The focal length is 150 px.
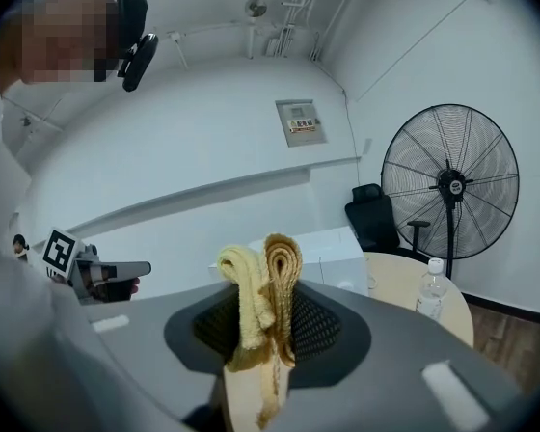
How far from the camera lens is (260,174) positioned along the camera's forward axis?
1.319m

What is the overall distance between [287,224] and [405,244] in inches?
48.97

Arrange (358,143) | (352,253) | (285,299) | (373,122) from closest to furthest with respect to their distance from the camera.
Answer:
(285,299)
(352,253)
(373,122)
(358,143)

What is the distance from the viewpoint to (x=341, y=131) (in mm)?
1383

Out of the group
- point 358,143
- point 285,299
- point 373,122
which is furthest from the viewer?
point 358,143

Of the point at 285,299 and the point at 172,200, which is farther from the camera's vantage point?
the point at 172,200

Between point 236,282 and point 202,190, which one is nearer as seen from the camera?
point 236,282

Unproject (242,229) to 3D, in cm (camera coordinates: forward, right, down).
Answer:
(140.6, -26.8, 12.7)

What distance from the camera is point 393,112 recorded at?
904mm

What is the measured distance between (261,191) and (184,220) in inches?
32.28

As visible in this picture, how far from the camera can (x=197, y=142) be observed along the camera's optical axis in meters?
1.182

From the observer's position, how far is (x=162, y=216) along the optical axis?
128.8cm

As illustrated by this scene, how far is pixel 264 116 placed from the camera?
126.6 centimetres

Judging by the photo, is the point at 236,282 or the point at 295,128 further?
the point at 295,128

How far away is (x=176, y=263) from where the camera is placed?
1.315m

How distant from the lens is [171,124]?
113.3 cm

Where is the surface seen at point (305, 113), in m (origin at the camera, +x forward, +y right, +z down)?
(1.359, 0.382, -1.112)

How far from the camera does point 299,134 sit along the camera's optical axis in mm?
1351

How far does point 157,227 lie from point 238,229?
0.850 meters

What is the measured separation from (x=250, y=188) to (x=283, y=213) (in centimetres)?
41.1

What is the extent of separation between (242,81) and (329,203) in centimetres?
162.6

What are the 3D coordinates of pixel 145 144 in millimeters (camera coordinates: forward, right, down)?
(1098, -1248, -705)

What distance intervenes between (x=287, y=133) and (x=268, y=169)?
1.473 ft
